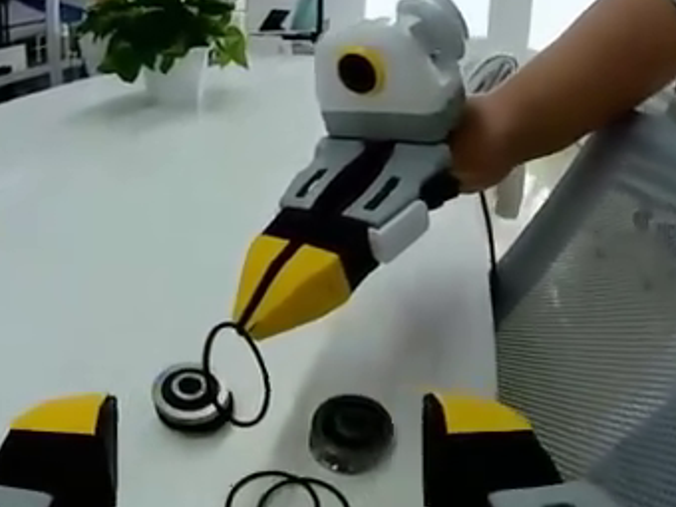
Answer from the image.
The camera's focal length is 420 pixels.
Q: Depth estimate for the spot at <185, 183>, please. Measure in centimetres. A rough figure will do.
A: 47
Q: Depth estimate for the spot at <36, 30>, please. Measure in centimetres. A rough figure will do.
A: 205
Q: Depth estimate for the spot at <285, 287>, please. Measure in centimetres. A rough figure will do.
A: 17
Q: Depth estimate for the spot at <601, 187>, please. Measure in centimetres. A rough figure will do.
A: 29
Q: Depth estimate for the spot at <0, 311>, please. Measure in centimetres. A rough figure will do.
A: 25
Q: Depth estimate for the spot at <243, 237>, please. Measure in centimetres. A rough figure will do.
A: 38
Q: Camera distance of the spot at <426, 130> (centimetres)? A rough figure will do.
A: 20
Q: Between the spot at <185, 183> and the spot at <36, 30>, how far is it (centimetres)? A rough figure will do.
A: 283
